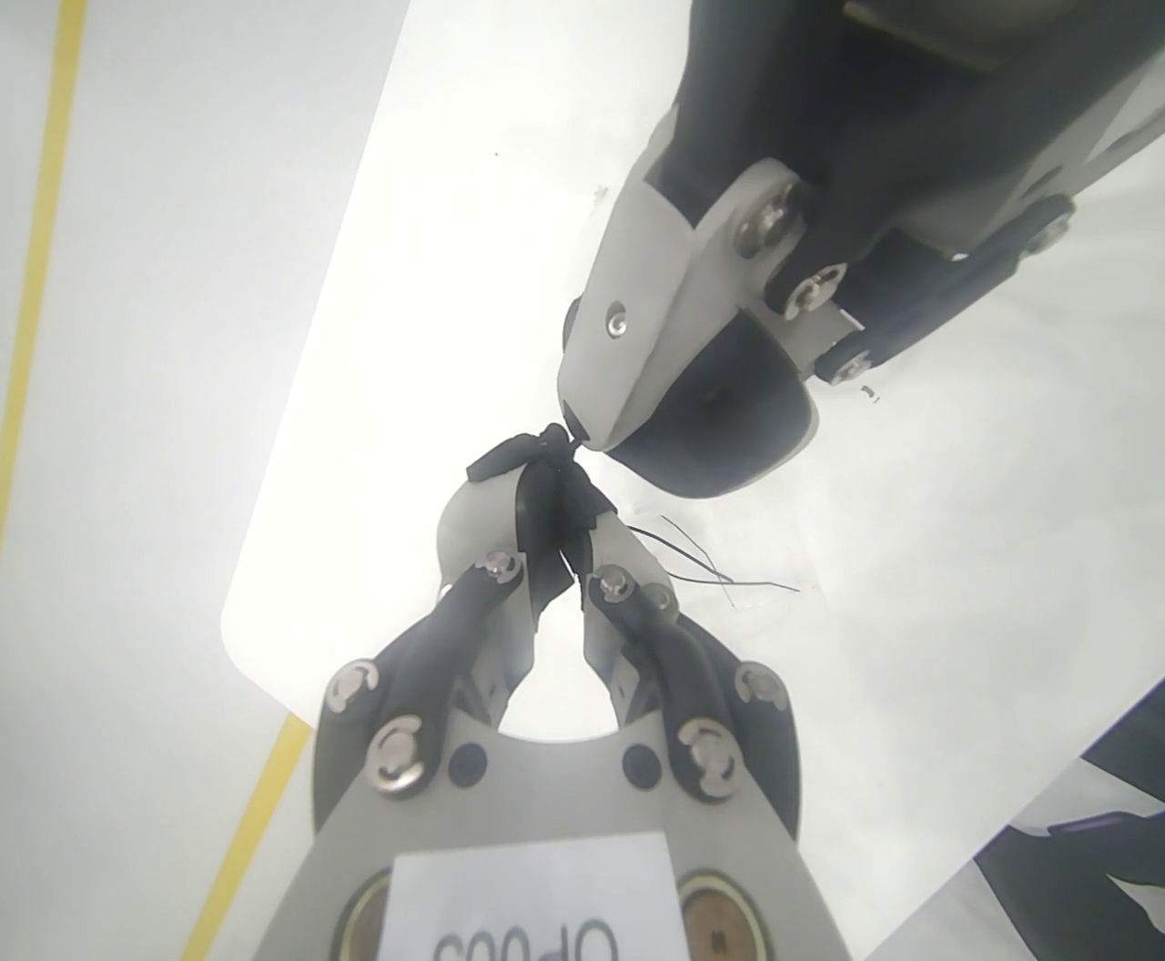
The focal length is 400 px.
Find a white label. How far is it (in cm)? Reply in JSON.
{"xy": [592, 899], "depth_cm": 4.5}
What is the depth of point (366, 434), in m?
0.34
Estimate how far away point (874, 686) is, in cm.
26.2
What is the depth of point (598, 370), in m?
0.07
